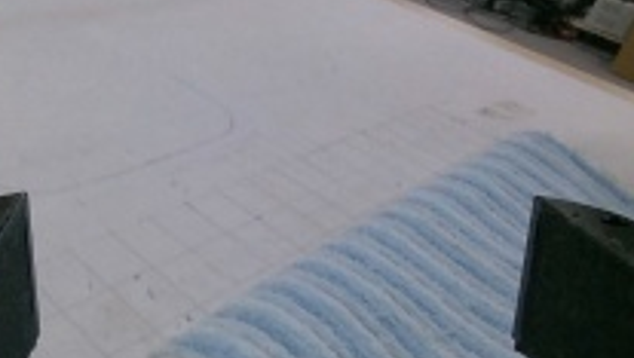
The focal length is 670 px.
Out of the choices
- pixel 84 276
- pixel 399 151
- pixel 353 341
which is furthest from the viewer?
pixel 399 151

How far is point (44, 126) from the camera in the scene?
0.977 feet

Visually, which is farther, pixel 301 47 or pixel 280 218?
pixel 301 47

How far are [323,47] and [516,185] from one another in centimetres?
21.9

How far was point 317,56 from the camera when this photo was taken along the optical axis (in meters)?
0.47

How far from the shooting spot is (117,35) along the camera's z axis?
41.3cm

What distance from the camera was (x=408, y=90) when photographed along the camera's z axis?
18.24 inches

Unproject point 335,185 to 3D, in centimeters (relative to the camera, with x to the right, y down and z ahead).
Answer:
(0.8, 0.3, 32.5)

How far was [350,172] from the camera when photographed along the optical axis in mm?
339

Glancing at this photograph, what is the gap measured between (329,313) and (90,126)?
16.6 centimetres

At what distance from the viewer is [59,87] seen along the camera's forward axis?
0.34m

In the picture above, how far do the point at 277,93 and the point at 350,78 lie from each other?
7.3 centimetres

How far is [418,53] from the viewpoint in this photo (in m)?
0.54

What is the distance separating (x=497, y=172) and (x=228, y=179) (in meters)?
0.12

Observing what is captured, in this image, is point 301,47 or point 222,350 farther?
point 301,47

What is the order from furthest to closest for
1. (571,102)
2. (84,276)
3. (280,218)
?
1. (571,102)
2. (280,218)
3. (84,276)

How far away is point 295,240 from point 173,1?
0.29 m

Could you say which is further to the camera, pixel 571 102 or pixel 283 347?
pixel 571 102

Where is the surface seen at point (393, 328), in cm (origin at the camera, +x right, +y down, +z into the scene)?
(2.3, 4.7, 21.5)

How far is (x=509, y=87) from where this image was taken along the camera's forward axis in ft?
1.71

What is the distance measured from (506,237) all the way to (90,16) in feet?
0.98

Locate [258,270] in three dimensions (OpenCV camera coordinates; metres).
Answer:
(-0.023, 0.035, 0.252)

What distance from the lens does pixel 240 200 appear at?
0.951 feet
